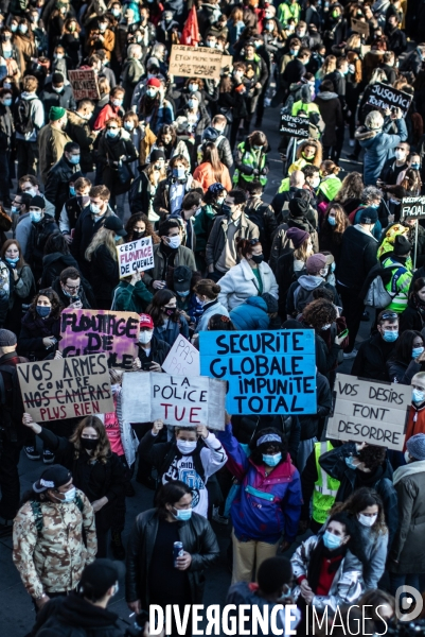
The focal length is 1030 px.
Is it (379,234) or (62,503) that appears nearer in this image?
(62,503)

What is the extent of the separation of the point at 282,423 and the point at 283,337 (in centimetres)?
67

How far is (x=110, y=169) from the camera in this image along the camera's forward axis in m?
13.9

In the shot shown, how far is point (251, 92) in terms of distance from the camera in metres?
17.8

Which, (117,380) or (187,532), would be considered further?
(117,380)

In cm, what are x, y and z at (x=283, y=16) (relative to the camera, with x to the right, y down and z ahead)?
(153, -650, 2223)

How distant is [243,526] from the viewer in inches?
286

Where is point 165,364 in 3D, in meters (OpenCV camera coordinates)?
(-0.37, 0.36, 8.09)

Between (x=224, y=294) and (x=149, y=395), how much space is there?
2.87 m

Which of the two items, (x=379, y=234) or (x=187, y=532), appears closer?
(x=187, y=532)

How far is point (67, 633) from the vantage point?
530cm

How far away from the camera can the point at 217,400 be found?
7.31 m

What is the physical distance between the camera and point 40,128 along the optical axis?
14.6 m

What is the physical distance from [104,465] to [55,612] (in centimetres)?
200

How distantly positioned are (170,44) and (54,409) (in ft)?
49.5

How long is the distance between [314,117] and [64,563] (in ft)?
34.6

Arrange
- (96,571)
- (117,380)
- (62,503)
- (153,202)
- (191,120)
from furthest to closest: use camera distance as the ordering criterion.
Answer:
(191,120)
(153,202)
(117,380)
(62,503)
(96,571)

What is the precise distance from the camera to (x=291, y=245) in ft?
36.1

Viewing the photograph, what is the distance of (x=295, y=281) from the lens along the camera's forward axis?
33.3 feet

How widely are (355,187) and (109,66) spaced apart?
9.82 m

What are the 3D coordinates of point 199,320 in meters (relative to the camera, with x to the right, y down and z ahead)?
(-0.12, 0.01, 9.52)

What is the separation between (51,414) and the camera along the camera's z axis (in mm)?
7707

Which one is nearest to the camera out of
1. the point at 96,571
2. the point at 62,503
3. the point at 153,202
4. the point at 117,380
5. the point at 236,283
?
the point at 96,571
